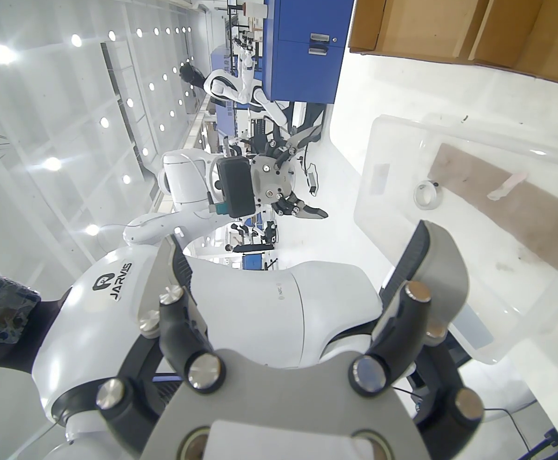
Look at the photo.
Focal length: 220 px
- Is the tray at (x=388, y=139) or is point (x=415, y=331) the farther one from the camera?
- Probably the tray at (x=388, y=139).
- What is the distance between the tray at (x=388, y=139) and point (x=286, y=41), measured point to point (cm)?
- Best guess: 112.0 centimeters.
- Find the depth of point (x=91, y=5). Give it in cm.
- Somewhere near 367.0 centimeters.
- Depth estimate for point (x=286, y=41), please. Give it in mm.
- Point (x=286, y=41) sits about 1097 millimeters away.
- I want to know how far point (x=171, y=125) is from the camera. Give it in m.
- Point (x=171, y=125) sits about 6.523 meters away.
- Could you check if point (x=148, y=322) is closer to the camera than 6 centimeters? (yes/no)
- No
